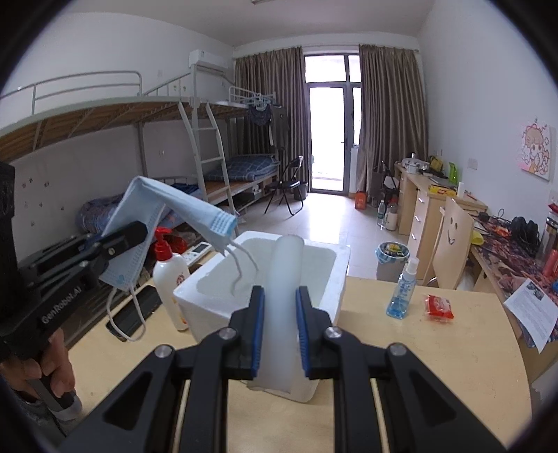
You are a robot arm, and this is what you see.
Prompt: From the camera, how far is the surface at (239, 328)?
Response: 3.3 in

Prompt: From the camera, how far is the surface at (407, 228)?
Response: 85.7 in

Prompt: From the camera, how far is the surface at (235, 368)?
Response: 2.5 in

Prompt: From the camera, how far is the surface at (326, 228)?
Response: 97.7 in

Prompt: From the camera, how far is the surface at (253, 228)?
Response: 99.3 in

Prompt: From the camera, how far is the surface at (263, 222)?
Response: 105.7 in

